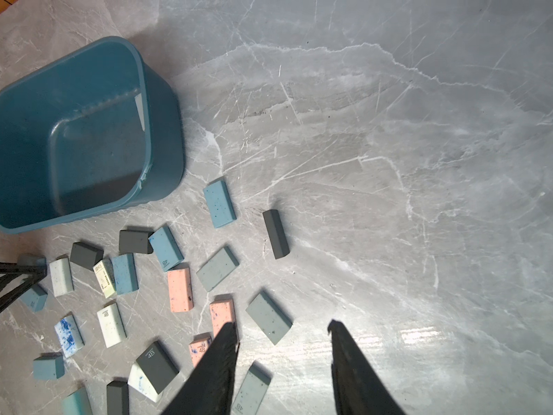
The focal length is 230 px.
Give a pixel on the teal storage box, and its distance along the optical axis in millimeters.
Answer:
(163, 144), 241 millimeters

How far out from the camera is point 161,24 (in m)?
0.302

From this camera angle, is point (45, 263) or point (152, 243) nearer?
point (152, 243)

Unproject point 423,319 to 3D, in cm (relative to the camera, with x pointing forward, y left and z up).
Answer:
(20.7, -13.3, -9.4)

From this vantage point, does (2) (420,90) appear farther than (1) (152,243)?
No

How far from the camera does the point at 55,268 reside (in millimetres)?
331

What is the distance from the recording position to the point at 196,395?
0.206ft

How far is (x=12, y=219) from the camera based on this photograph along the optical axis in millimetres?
291

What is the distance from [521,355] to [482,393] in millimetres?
43

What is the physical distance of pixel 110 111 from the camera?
0.317 meters

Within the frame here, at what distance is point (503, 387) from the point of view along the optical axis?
0.188 m

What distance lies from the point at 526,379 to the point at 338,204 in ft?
0.651

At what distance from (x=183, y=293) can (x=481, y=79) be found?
0.355m

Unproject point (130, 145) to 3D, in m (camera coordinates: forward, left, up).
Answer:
(0.306, 0.188, 0.075)

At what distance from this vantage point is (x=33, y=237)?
1.186 ft

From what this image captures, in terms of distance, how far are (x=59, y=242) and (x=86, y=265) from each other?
2.83 inches

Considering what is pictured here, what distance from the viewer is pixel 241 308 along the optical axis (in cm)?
26.0

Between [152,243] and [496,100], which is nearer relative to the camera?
[496,100]
